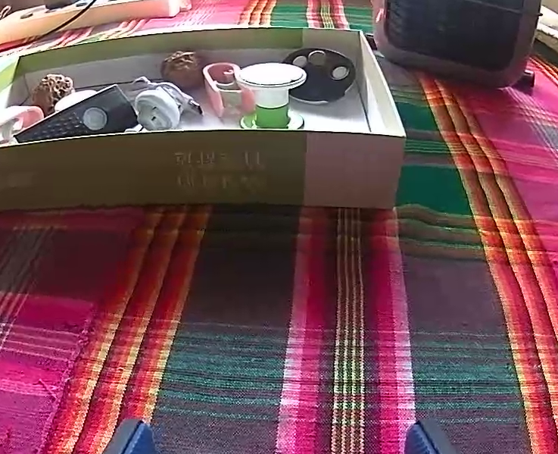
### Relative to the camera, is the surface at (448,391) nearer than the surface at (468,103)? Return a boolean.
True

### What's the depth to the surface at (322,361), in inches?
5.4

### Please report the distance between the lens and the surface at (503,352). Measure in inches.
5.4

